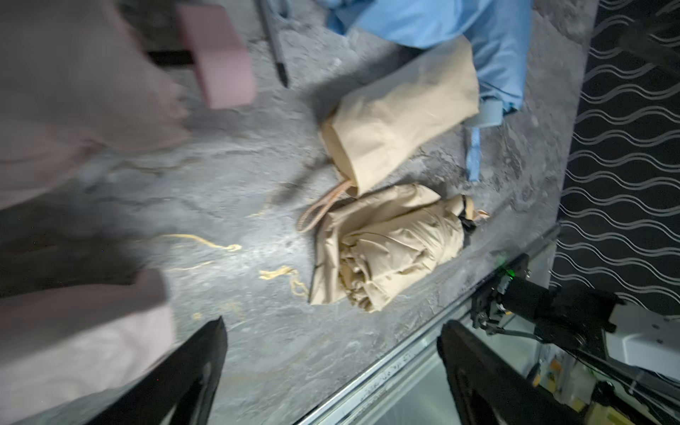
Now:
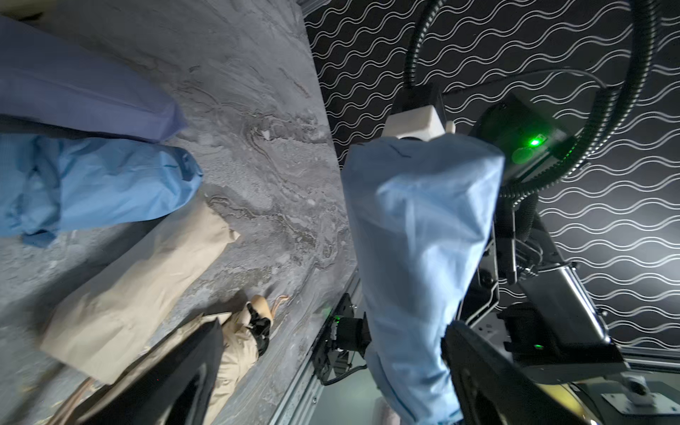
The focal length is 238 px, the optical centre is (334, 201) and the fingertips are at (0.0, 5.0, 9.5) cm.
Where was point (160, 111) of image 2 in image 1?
out of view
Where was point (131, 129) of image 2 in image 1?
out of view
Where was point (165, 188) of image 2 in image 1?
[452, 1]
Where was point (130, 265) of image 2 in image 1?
[398, 83]
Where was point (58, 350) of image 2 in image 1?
[343, 135]
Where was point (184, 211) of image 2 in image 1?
[449, 48]
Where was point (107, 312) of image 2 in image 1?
[378, 120]
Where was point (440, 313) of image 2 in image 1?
out of view
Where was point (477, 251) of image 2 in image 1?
out of view
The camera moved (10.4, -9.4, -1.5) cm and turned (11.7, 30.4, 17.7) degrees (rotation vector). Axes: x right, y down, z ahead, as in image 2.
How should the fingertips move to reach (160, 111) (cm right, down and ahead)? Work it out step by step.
Same point in image 1: out of view, so can't triangulate
Depth ≈ 22.9 cm
Right of the camera ≈ -16.8 cm
Down from the camera ≈ -8.1 cm
Offset = (right, down, depth) − fingertips = (-16.8, -8.1, 22.9) − (0.0, 5.0, 9.5) = (-16.8, -13.1, 13.4) cm
Would closing now pinch that exact spot? no
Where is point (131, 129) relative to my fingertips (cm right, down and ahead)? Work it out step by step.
Same point in image 1: out of view, so can't triangulate
Depth ≈ 21.9 cm
Right of the camera ≈ -18.7 cm
Down from the camera ≈ -6.2 cm
Offset = (right, down, depth) − fingertips = (-18.7, -6.2, 21.9) − (0.0, 5.0, 9.5) = (-18.7, -11.2, 12.4) cm
Would closing now pinch that exact spot? no
